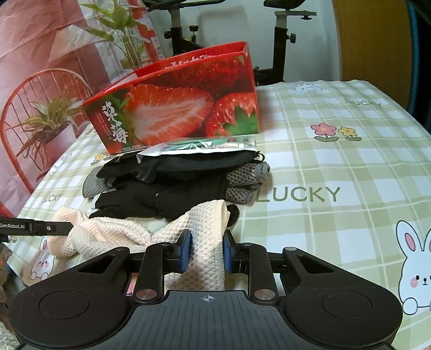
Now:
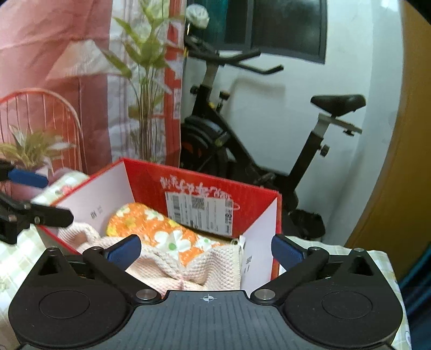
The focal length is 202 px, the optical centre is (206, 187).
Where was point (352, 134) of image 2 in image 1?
[309, 18]
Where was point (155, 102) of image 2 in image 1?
[140, 51]
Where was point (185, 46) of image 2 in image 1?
[145, 4]
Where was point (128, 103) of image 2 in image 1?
[118, 58]
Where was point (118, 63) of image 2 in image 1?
[99, 33]
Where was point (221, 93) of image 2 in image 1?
[190, 27]
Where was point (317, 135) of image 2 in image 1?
[281, 28]
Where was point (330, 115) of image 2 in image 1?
[284, 10]
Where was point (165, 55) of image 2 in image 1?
[133, 16]
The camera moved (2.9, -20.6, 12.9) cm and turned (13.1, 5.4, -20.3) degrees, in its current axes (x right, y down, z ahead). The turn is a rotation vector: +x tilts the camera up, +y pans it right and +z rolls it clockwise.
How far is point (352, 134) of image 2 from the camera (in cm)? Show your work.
In image 1: (309, 18)
Lens distortion: too large to triangulate
Estimated depth ≈ 64.7 cm
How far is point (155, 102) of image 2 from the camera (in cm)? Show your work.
In image 1: (140, 51)
Lens distortion: too large to triangulate
Estimated depth ≈ 77.8 cm
